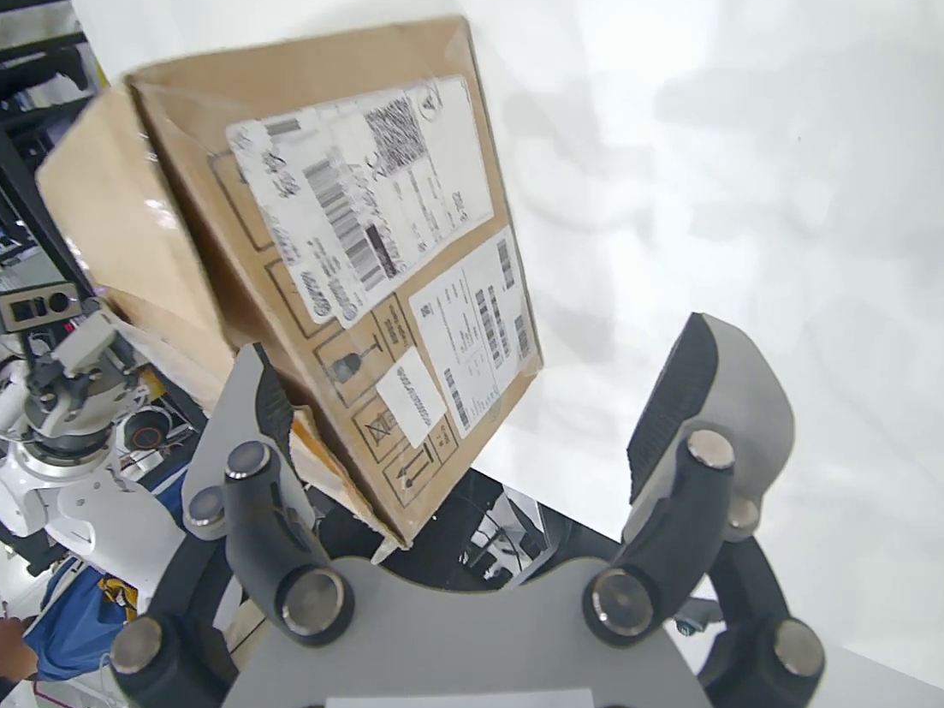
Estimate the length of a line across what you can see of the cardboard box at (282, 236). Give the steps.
Actual size ≈ 17.3 cm
Edges: (241, 50), (337, 478)
Size in pixels = sqrt((337 - 241)^2 + (478 - 50)^2) = 439 px
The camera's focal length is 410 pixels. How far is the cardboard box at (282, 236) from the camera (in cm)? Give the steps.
Distance from the camera = focal length * actual size / size in pixels = 410 * 17.3 / 439 = 16.2 cm
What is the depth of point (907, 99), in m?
0.132
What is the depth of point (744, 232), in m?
0.189
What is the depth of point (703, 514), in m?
0.064
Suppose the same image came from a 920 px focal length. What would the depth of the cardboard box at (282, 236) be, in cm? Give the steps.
Distance from the camera = focal length * actual size / size in pixels = 920 * 17.3 / 439 = 36.3 cm
